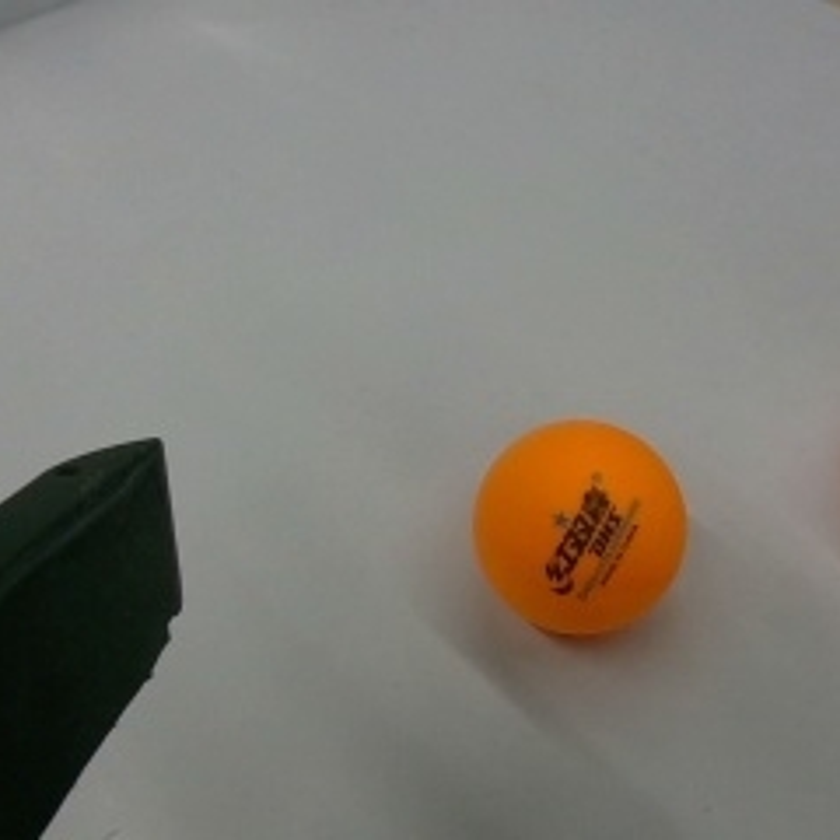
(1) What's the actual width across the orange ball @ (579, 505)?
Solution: 3.7 centimetres.
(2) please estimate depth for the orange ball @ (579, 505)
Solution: 12.6 centimetres.
